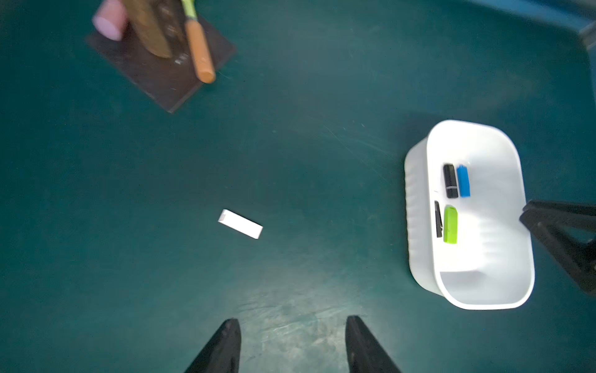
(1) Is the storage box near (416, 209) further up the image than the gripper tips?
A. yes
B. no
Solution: A
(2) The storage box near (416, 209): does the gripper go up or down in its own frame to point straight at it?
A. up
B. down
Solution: B
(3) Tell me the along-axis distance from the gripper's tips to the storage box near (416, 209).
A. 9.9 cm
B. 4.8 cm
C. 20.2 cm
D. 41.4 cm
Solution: C
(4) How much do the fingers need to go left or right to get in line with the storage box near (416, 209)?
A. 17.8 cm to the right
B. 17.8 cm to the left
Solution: A
